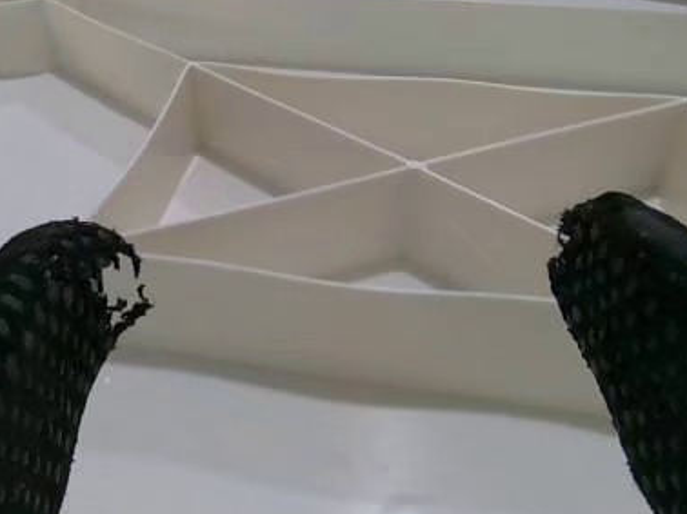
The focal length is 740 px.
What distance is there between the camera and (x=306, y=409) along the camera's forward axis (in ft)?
0.572

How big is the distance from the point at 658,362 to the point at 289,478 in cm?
9.6

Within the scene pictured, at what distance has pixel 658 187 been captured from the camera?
0.815 feet

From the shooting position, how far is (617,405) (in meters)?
0.089

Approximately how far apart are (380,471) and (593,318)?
79 millimetres

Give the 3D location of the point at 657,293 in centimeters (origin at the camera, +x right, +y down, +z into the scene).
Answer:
(3.3, 0.4, 8.2)

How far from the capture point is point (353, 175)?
223 millimetres

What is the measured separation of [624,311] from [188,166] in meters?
0.195

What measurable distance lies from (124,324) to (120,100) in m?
0.219

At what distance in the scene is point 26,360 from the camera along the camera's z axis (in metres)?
0.070

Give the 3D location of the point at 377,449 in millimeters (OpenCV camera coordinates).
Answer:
(7, 42, 165)

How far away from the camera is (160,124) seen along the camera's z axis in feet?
0.791

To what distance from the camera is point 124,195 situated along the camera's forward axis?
0.691 ft

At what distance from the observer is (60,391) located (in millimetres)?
77

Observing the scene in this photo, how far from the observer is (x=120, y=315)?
95 millimetres

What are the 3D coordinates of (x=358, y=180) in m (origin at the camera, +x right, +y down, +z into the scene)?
(0.004, -0.021, 0.202)
